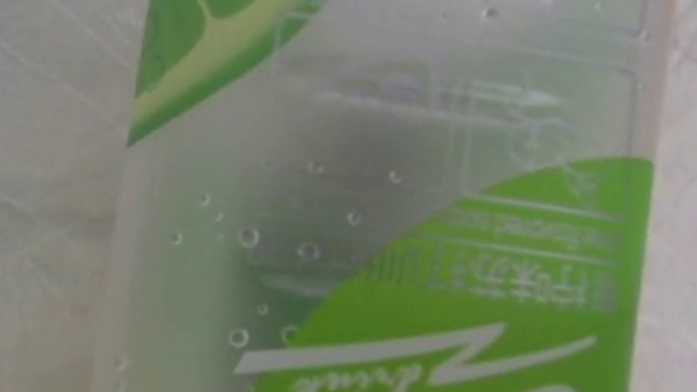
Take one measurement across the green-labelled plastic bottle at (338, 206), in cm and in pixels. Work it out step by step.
Physical size ≈ 5.1 cm
Endpoints: (124, 176), (643, 249)
Size in pixels = √((643 − 124)² + (249 − 176)²) = 524 px
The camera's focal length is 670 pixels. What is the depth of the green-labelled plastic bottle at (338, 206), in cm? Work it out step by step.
Depth = focal length × physical size ÷ size in pixels = 670 × 5.1 ÷ 524 = 6.5 cm
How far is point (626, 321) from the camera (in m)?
0.063
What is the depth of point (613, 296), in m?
0.062
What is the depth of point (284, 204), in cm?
6.1
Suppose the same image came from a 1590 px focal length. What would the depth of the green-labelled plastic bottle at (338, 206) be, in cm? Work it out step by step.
Depth = focal length × physical size ÷ size in pixels = 1590 × 5.1 ÷ 524 = 15.5 cm
